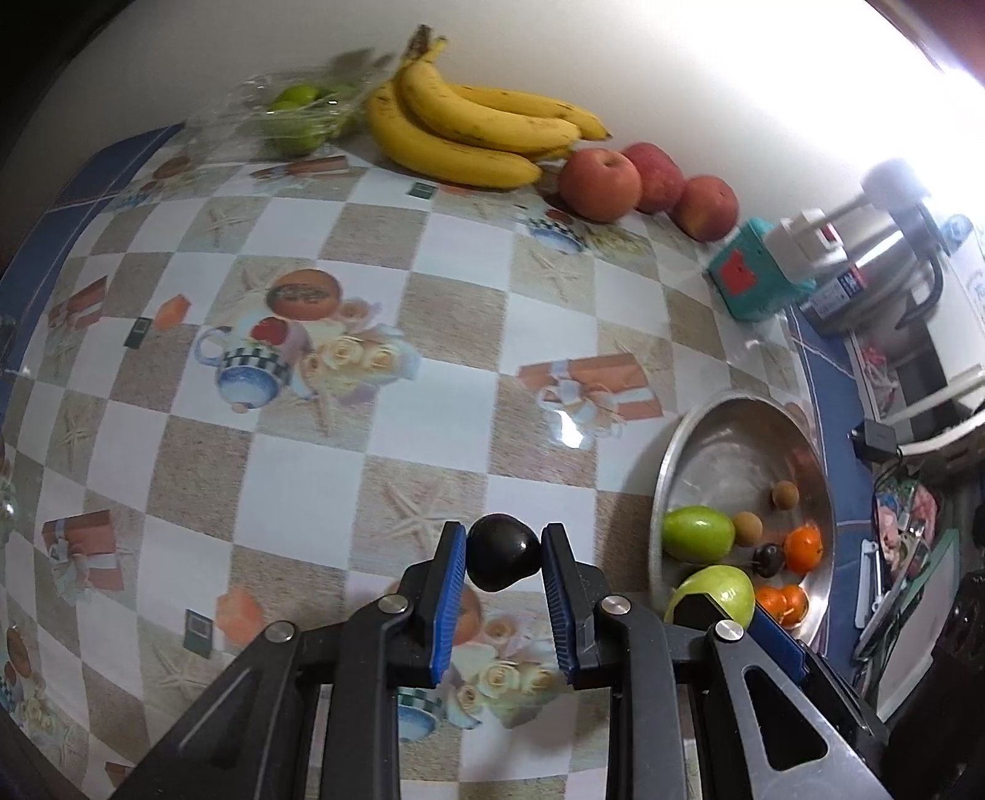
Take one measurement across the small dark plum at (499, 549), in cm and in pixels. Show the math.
Physical size ≈ 2.5 cm
Opposite edges: (483, 516), (516, 582)
Apparent size = √((516 - 483)² + (582 - 516)²) = 74 px
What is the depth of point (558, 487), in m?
0.21
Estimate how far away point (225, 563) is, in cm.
15.3
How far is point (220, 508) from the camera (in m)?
0.16
